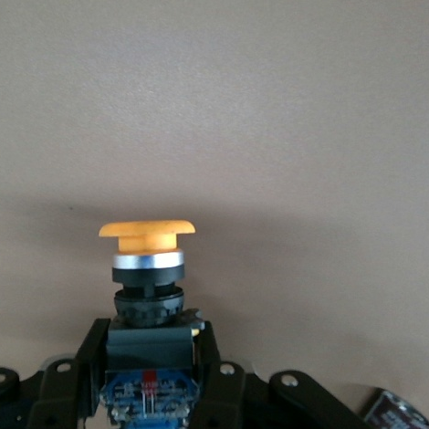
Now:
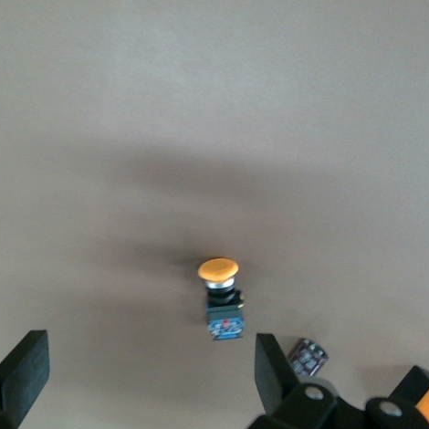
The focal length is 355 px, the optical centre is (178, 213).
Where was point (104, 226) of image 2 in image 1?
[14, 163]
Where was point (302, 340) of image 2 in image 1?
[380, 391]
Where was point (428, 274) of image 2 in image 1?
out of view
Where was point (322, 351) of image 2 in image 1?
[422, 417]
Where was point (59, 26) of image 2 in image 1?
out of view
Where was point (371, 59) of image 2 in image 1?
out of view
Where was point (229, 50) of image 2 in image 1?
out of view
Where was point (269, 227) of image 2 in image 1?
[322, 171]
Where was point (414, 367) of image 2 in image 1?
out of view
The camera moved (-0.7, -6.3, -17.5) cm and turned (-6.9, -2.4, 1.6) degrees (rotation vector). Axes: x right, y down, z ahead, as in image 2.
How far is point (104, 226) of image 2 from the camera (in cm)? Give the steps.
In image 1: (14, 163)
Lens distortion: small
With the camera's turn undone = (14, 163) rotated by (6.9, 2.4, -1.6) degrees = (26, 124)
Disparity in y = 124 - 226 = -102 px
Pixels from centre = 124 - 213 = -89 px
Depth = (focal length × move down - pixels from centre × move ahead) / disparity = (355 × (-6.3) - (-89) × (-17.5)) / (-102) = (-2236.5 - 1557.5) / (-102) = -3794 / (-102) = 37.2 cm
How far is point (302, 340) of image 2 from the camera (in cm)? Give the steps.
In image 1: (380, 391)
Lens distortion: small
With the camera's turn undone = (380, 391) rotated by (6.9, 2.4, -1.6) degrees = (394, 338)
Disparity in x = 394 - 302 = 92 px
Pixels from centre = 394 - 178 = 216 px
Depth = (focal length × move right - pixels from centre × move ahead) / disparity = (355 × (-0.7) - 216 × (-17.5)) / 92 = (-248.5 - (-3780)) / 92 = 3531.5 / 92 = 38.4 cm
